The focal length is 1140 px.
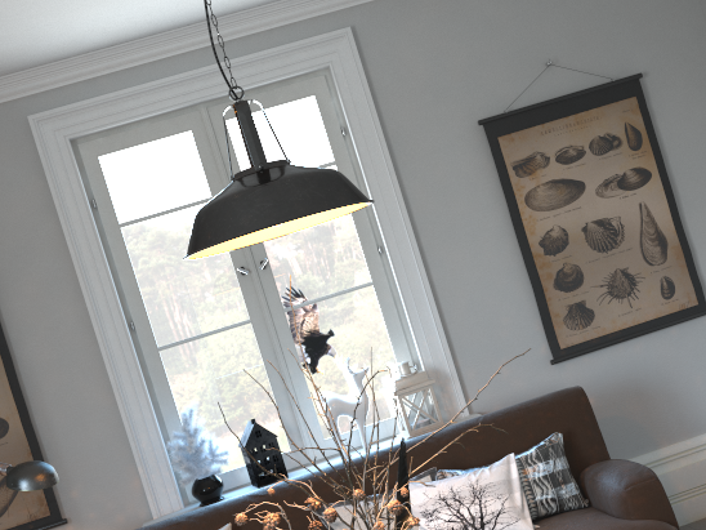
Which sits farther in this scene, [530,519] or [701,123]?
[701,123]

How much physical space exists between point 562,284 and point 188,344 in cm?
167

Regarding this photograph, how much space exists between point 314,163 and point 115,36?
100 centimetres

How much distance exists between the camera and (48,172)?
487 centimetres

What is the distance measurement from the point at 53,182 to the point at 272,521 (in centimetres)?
253

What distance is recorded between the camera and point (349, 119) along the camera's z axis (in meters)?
5.05

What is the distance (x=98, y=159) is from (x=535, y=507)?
2361mm

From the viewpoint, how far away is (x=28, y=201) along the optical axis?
193 inches

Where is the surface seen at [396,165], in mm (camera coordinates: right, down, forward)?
(192, -438, 5067)

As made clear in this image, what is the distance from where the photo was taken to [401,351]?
5.07 meters

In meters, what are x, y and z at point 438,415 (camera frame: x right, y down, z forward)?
(0.37, 0.64, 4.86)

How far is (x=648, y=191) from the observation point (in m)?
5.14

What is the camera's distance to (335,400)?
4810mm

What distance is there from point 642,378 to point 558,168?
103 cm

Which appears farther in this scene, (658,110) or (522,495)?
(658,110)

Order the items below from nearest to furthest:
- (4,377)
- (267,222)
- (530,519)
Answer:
(267,222), (530,519), (4,377)

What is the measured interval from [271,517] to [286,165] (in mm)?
869

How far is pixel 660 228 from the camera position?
5.14 metres

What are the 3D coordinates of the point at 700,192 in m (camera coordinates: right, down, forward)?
(1.59, -0.33, 5.21)

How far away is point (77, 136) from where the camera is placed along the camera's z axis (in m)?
4.92

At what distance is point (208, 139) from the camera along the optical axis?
198 inches

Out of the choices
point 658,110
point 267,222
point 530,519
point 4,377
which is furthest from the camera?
point 658,110

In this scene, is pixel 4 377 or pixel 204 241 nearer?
pixel 204 241
